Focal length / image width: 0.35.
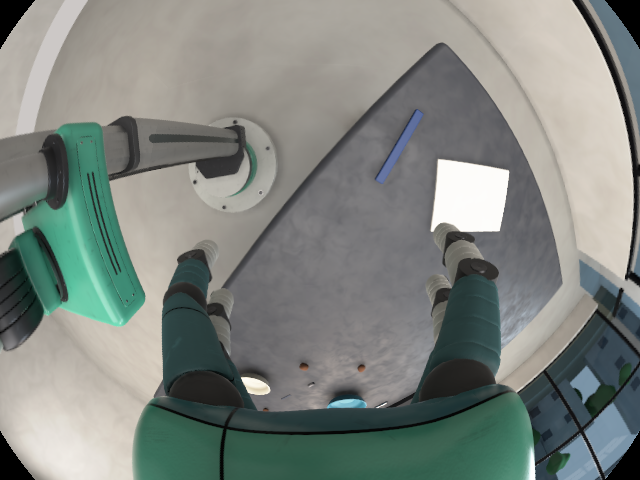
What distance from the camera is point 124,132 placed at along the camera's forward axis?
0.902 ft

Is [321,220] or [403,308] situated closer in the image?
[321,220]

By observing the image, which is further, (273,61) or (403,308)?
(273,61)

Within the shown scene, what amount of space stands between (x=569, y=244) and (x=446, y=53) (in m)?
2.388

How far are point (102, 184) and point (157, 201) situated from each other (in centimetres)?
117.2

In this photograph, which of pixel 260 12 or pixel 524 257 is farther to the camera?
pixel 260 12

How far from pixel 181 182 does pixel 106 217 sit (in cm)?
104.8

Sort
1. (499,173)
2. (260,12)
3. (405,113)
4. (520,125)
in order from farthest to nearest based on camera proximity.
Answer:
(520,125) → (260,12) → (499,173) → (405,113)

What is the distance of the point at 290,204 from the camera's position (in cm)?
36.4

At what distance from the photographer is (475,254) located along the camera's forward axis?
8.0 centimetres

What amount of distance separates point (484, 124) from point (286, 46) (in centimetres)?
100.1

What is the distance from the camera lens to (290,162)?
1033 millimetres

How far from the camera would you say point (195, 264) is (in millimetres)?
95

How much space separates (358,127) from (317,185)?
114 mm

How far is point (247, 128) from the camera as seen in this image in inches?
36.38

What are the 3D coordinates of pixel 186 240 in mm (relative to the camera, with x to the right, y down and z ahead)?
(-807, 3, 1194)

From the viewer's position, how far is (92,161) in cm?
15.8

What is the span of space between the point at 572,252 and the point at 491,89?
1.886 metres

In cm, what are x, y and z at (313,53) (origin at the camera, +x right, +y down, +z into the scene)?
(-3.1, -89.4, 81.7)

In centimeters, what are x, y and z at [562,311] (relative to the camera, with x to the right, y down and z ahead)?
(308.2, 90.9, 153.3)

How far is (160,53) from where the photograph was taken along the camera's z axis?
74.4 centimetres

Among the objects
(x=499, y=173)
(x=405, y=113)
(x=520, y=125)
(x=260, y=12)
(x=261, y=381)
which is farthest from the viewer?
(x=520, y=125)

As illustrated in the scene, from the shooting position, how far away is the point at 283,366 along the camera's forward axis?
1.719 ft
